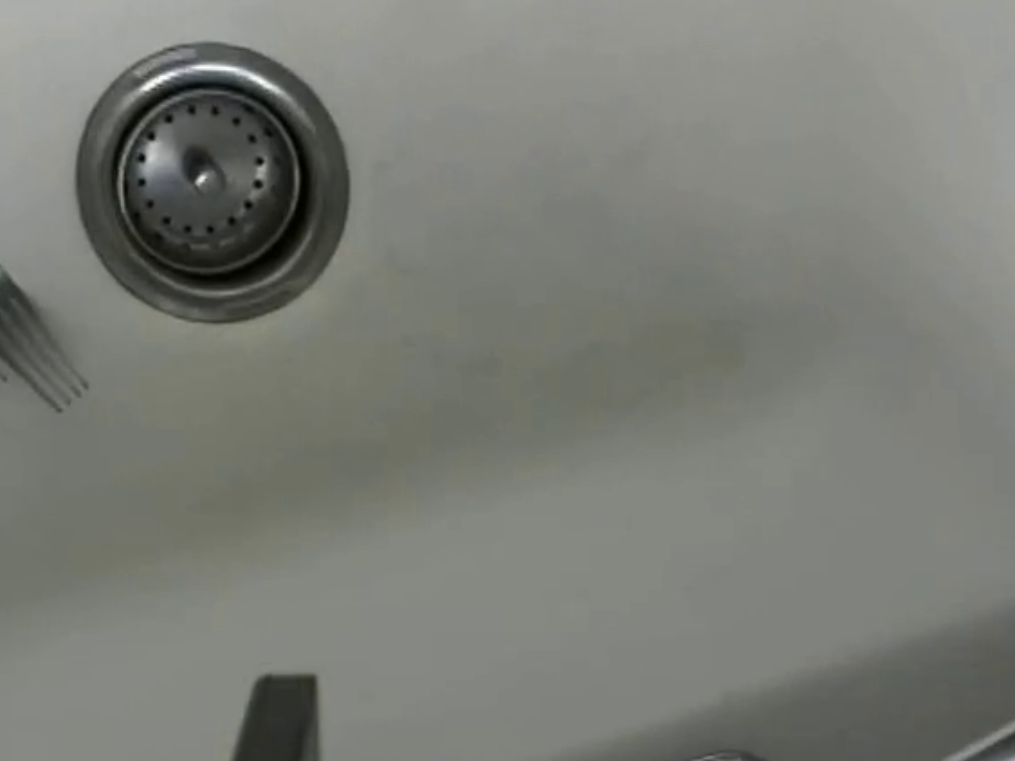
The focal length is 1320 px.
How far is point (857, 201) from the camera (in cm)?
58.7
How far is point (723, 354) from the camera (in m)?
0.623
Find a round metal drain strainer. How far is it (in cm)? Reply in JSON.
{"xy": [211, 174], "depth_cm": 56.3}
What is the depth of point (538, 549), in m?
0.625
